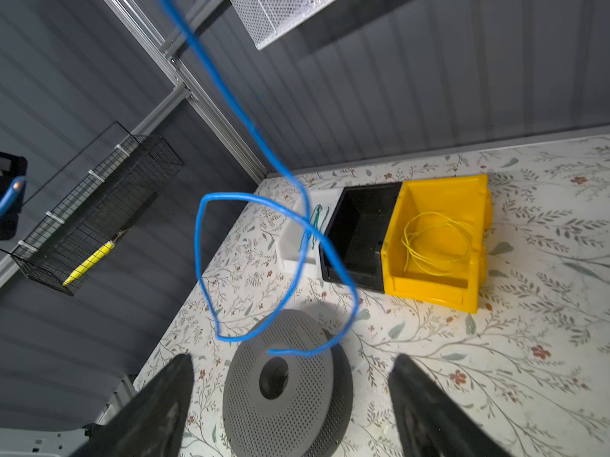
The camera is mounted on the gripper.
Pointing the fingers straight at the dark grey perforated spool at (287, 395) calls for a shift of zero centimetres to the left and twenty-eight centimetres down.
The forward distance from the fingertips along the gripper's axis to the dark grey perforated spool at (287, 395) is sixteen centimetres.
